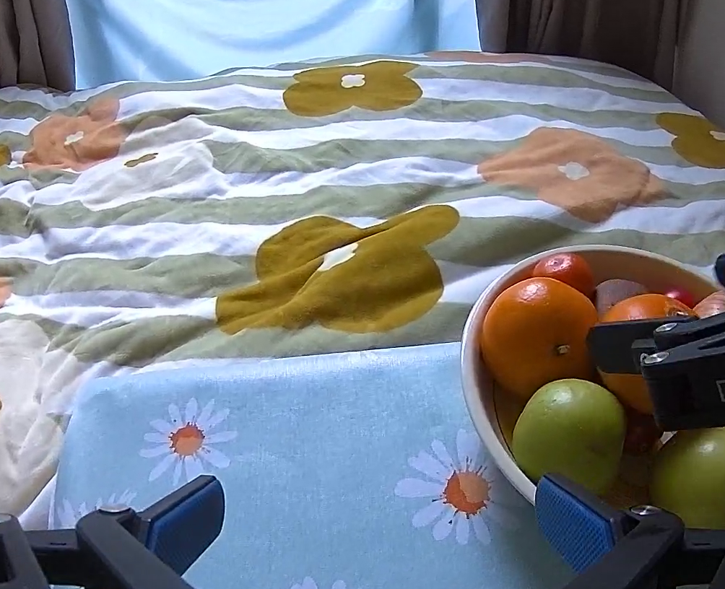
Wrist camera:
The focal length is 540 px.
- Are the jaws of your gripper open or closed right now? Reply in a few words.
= They are open.
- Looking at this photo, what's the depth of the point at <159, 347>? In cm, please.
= 56.5
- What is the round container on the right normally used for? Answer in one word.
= Holding
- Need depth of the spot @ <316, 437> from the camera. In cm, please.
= 26.7
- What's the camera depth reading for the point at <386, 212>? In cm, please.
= 73.2
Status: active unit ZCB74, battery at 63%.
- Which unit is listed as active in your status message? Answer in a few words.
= Unit ZCB74.
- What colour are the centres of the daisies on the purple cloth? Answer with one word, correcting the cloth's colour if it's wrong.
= Blue
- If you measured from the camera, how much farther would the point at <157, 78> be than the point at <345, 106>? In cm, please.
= 43.2
